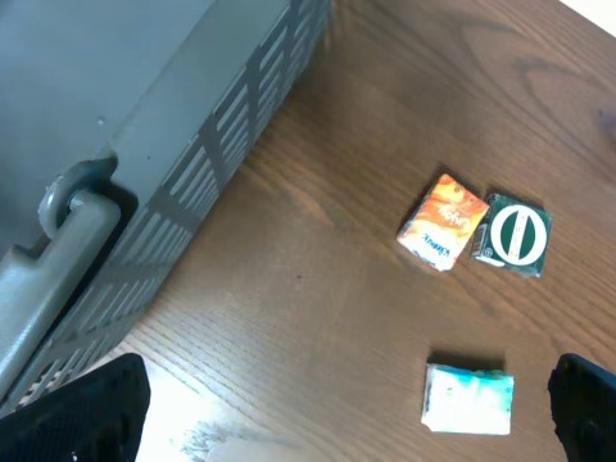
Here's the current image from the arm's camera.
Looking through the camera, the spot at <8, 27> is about 38.4 cm away.
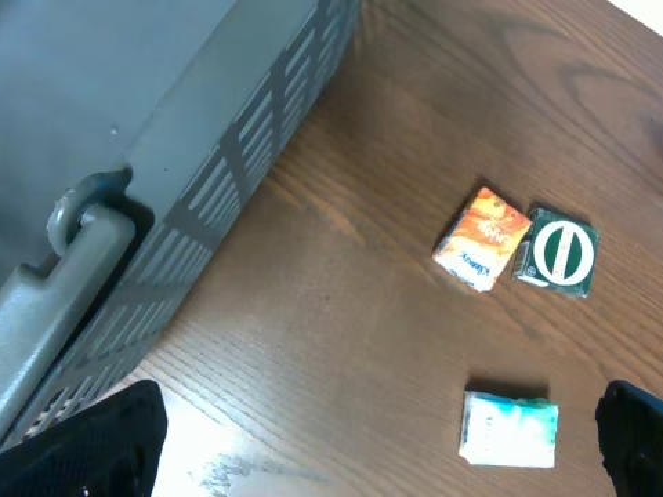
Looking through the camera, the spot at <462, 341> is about 37.9 cm away.
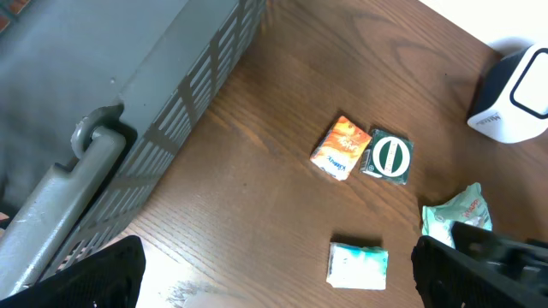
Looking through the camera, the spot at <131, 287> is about 9.2 cm away.
